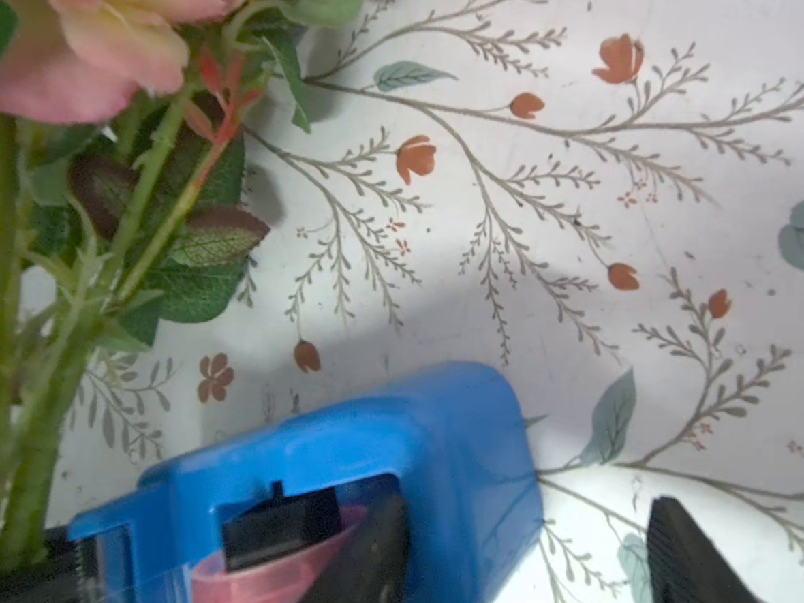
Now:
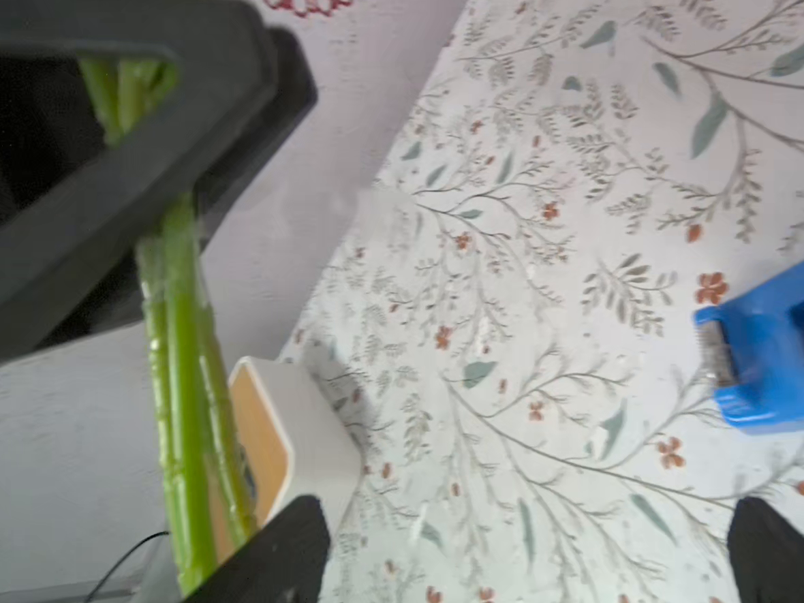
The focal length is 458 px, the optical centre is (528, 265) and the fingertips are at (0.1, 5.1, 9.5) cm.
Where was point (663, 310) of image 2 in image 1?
[160, 419]
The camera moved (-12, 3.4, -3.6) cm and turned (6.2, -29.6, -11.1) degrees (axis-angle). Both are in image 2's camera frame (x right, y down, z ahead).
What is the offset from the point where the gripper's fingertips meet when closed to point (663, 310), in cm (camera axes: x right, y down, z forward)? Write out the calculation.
In image 1: (160, 419)
Lens distortion: small
With the camera's turn undone = (160, 419) rotated by (-6.2, 29.6, 11.1) degrees = (427, 395)
Shift in x = 427 - 663 = -236 px
Pixels from centre = 427 - 528 = -101 px
Depth = (focal length * move right - pixels from centre * move ahead) / shift = (458 * (-12) - (-101) * (-3.6)) / (-236) = (-5496 - 363.6) / (-236) = -5859.6 / (-236) = 24.8 cm
Right of the camera = (x - centre x) * depth / focal length = (663 - 528) * 24.8 / 458 = 7.3 cm
Down from the camera = (y - centre y) * depth / focal length = (310 - 265) * 24.8 / 458 = 2.4 cm
Offset = (right, down, depth) - fingertips = (7.3, 2.4, 24.8) - (0.1, 5.1, 9.5) = (7.2, -2.7, 15.3) cm
Between the fingers? no
